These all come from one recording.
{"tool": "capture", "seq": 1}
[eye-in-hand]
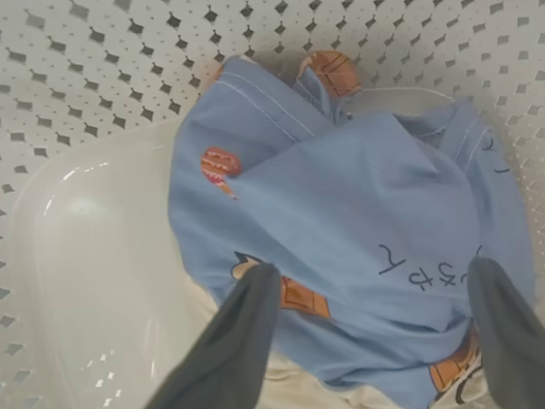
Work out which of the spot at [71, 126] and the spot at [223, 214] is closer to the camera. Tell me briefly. Going with the spot at [223, 214].
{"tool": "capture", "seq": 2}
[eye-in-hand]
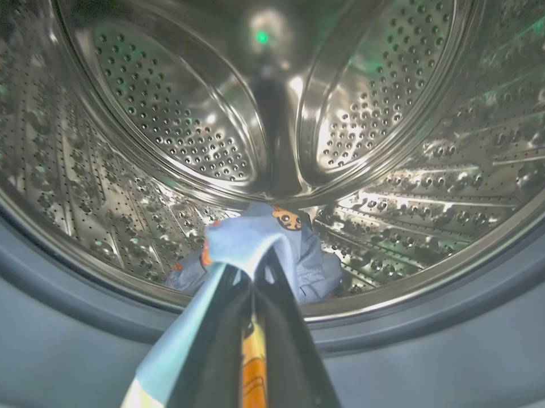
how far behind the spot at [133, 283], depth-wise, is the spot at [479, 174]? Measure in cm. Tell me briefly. Approximately 10.6 centimeters.
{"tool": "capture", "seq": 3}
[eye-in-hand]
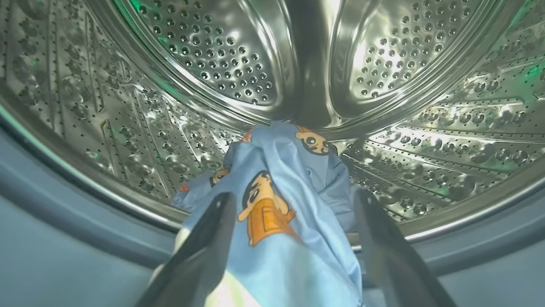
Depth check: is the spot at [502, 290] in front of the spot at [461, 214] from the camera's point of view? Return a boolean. true
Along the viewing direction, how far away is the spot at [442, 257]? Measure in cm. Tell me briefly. The camera is 16.9 centimeters from the spot at [442, 257].
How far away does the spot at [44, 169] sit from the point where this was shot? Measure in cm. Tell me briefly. Close to 15.5 centimeters.
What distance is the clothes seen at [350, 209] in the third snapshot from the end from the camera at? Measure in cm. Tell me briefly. That's 17.7 centimeters.
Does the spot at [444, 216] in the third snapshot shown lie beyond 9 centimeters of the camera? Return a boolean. true
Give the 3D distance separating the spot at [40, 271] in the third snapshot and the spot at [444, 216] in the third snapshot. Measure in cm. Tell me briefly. 21.3 centimeters or so.
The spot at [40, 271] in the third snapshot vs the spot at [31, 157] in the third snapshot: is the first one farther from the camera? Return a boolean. false
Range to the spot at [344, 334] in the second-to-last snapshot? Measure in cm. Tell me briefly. Close to 20.8 centimeters.
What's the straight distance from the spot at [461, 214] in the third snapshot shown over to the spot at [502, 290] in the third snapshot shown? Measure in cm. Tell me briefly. About 4.8 centimeters.
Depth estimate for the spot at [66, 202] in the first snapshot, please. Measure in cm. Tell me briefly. 30.0 centimeters or so.
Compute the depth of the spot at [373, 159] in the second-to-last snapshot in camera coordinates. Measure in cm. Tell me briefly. 39.4 centimeters.
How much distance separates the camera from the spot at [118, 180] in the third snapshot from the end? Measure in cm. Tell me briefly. Around 30.1 centimeters.
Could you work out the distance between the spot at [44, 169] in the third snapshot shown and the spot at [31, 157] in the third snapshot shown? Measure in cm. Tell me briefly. Roughly 0.8 centimeters.
